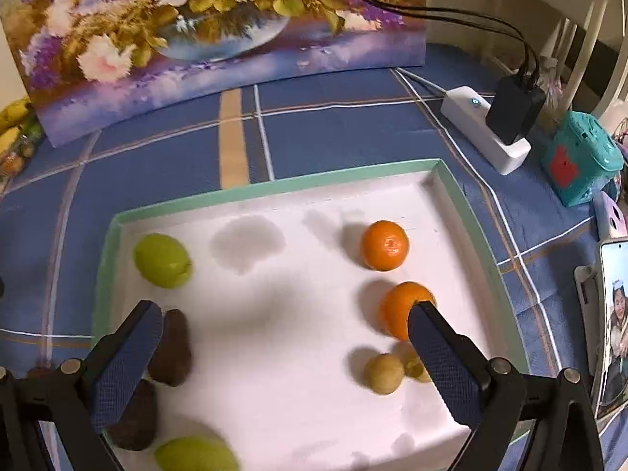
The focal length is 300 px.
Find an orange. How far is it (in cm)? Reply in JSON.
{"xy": [385, 241], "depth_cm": 19.1}
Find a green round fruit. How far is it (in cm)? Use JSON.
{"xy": [162, 261], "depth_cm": 19.5}
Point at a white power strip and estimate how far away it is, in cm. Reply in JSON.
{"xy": [465, 108], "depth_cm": 26.8}
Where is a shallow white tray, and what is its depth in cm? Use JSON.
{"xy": [278, 302], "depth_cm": 20.6}
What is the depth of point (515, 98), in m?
0.196
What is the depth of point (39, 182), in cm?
31.7
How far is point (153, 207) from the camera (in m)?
0.230
